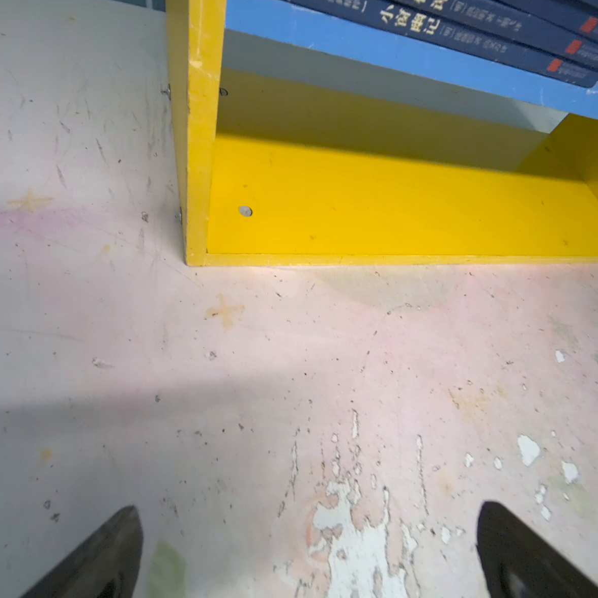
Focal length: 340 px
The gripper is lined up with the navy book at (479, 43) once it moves 7.3cm to the right and 12.0cm up.
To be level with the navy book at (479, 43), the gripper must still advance 11.2cm.
